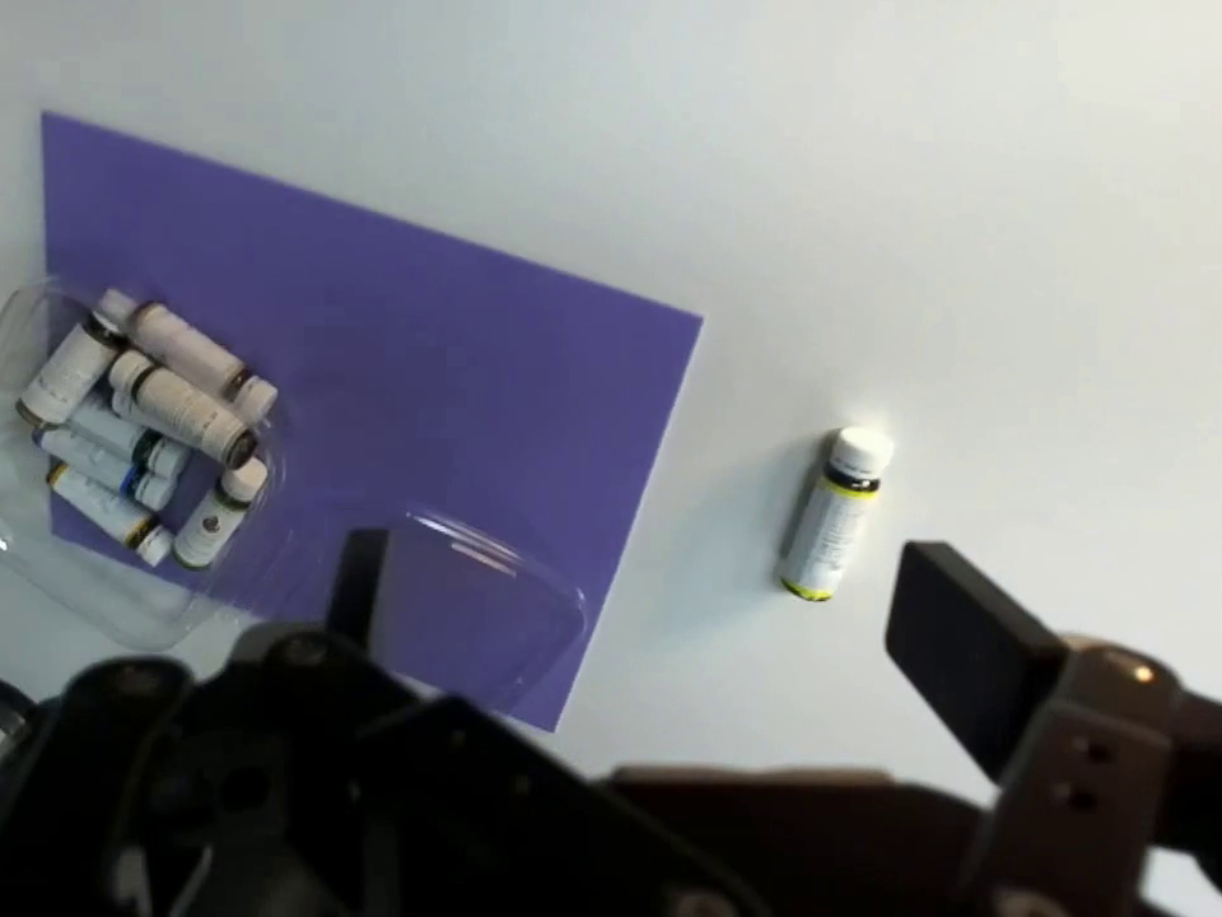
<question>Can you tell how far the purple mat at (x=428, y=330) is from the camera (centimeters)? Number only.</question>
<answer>44.2</answer>
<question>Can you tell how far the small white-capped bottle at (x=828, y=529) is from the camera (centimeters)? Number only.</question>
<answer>40.2</answer>
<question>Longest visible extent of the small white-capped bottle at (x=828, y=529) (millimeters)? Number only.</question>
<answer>81</answer>
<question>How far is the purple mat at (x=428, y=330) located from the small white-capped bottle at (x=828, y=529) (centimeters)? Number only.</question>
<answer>20.0</answer>
